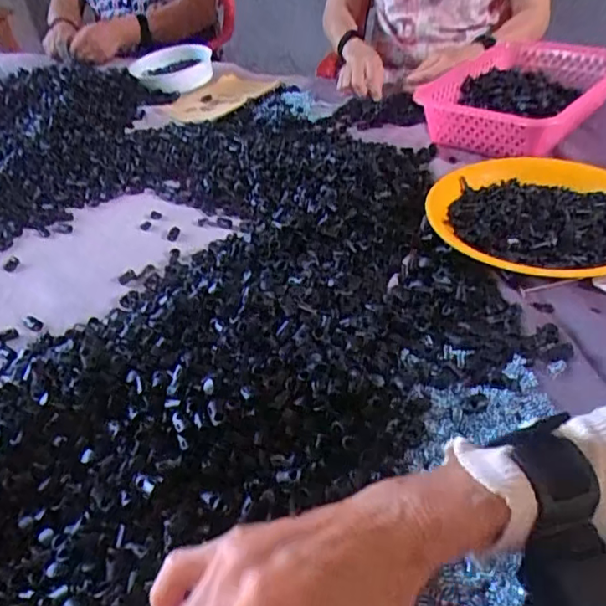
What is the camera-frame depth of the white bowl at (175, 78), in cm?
113.0
